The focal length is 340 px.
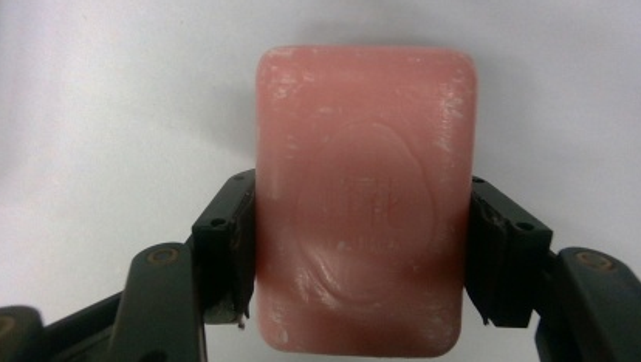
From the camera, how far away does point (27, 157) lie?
124 mm

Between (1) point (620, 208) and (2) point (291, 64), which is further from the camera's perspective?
(1) point (620, 208)

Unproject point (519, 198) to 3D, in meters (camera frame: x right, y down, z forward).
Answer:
(0.077, 0.007, 0.131)

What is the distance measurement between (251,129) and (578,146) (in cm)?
12.2

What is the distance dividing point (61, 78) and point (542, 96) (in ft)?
0.564

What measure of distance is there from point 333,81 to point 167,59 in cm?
7.9

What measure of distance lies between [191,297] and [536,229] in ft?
0.206

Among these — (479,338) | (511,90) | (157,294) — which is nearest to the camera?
(157,294)

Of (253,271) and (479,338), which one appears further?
(479,338)

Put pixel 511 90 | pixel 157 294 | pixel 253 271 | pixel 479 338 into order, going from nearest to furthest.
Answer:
pixel 157 294 < pixel 253 271 < pixel 511 90 < pixel 479 338

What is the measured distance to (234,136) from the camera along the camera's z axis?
123 millimetres

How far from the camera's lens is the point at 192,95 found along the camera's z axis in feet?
0.391

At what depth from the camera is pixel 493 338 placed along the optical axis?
14.5cm

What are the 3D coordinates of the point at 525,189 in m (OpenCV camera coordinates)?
(0.079, 0.003, 0.130)

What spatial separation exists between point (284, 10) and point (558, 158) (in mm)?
115

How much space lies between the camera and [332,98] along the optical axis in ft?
0.213

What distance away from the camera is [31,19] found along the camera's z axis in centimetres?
11.2

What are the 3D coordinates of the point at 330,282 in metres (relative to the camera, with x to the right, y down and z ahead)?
(0.002, 0.021, 0.070)

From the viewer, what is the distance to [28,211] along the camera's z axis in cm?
12.9

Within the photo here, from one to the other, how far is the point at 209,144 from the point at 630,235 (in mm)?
170

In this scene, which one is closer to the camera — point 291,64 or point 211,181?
point 291,64

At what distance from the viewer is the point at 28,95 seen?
0.388 ft

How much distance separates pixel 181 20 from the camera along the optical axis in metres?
0.113
